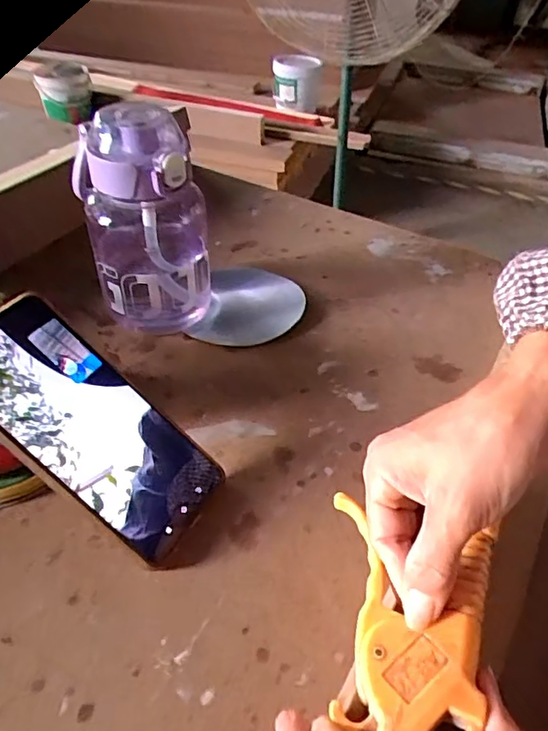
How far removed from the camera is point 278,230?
619 mm

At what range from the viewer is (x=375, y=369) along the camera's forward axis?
445 millimetres

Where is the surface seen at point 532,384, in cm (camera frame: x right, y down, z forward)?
(11.0, 0.8, 23.8)

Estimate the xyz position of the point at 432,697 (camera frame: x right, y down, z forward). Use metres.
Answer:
(0.065, 0.136, 0.229)

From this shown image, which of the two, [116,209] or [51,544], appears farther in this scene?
[116,209]

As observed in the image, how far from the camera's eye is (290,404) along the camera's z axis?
16.41 inches

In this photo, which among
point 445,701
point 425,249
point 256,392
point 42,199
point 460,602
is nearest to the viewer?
point 445,701

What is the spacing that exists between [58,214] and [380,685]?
1.614 feet

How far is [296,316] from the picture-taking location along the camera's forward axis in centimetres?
48.3

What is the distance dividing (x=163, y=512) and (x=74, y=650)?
8.1 centimetres

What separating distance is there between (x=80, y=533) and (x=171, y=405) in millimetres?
118

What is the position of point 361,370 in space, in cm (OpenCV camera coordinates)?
(7.0, 0.4, 44.5)

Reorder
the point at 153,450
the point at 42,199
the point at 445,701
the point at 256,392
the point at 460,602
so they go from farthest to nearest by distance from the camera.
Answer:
the point at 42,199 → the point at 256,392 → the point at 153,450 → the point at 460,602 → the point at 445,701

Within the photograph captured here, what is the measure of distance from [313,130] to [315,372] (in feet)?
7.897

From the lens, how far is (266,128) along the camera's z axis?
2.566 metres

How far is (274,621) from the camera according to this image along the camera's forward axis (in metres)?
0.299

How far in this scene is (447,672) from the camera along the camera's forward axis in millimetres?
236

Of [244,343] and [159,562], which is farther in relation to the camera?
[244,343]

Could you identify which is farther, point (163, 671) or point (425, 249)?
point (425, 249)

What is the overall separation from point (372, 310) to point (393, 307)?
0.020 meters

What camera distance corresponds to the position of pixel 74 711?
0.264m

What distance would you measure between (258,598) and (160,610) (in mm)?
53

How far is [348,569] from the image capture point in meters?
0.323
